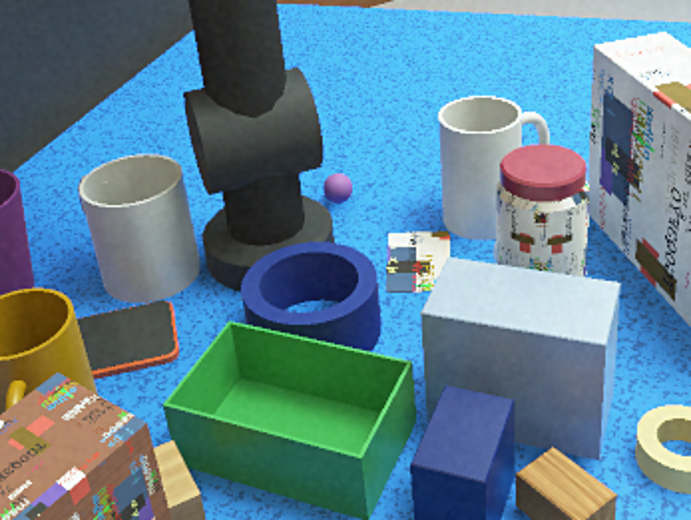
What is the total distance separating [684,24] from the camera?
118.3cm

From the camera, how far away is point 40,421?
44.1cm

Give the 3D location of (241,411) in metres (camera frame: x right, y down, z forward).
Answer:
(-0.073, 0.105, 0.688)

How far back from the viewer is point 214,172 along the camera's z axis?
734 mm

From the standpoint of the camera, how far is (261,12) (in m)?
0.692

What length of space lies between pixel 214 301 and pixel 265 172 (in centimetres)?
12.3

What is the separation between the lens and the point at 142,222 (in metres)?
0.763

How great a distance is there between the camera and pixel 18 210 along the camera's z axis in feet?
2.500

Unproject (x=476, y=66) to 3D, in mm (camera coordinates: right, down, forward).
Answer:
(158, -232, 1135)

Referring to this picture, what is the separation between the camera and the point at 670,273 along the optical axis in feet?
2.411

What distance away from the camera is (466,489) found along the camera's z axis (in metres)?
0.546

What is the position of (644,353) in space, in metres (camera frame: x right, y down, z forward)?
(0.215, 0.066, 0.706)

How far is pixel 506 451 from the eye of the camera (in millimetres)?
586
